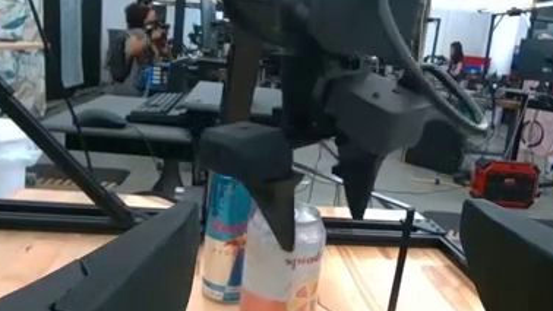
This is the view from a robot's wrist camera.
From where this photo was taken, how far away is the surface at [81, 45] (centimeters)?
497.7 cm
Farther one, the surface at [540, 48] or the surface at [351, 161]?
the surface at [540, 48]
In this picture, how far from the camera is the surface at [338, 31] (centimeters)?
25.6 cm
